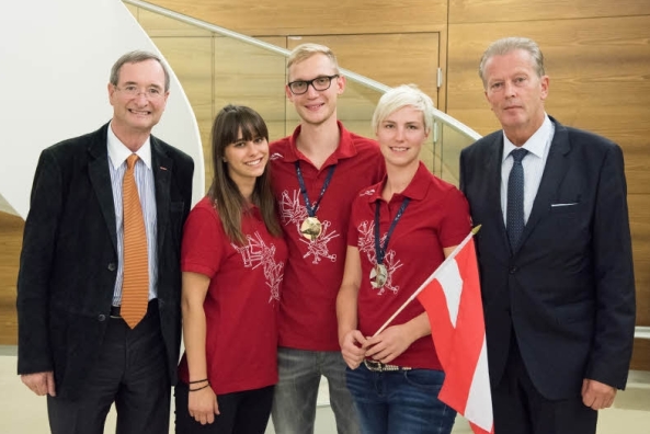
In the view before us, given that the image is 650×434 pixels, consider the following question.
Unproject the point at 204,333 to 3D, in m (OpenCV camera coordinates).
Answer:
(-0.38, 0.37, 2.17)

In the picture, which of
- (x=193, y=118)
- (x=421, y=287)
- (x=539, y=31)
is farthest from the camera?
(x=539, y=31)

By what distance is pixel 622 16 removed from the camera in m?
5.33

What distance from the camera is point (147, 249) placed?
7.24 feet

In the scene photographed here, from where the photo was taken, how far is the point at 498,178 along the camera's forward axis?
2162mm

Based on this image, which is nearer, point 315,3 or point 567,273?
point 567,273

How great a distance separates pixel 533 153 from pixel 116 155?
132 centimetres

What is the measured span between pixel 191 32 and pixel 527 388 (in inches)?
111

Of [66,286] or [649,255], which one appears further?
[649,255]

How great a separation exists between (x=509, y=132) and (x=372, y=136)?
1381mm

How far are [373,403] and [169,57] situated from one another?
104 inches

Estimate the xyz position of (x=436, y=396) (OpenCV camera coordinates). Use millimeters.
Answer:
(328, 526, 2034)

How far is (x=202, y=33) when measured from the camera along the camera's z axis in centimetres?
397

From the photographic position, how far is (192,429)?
219 cm

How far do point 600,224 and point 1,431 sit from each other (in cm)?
363

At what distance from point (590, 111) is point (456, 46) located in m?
1.16

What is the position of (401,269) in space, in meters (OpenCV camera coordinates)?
(0.23, 0.15, 2.06)

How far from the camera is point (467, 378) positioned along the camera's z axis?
193 cm

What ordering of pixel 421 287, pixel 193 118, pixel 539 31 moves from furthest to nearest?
pixel 539 31 → pixel 193 118 → pixel 421 287

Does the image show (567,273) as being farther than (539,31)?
No

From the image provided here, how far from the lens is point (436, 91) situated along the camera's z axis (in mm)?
5603

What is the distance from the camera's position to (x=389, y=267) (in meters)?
2.07

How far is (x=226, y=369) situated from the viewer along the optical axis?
7.14ft
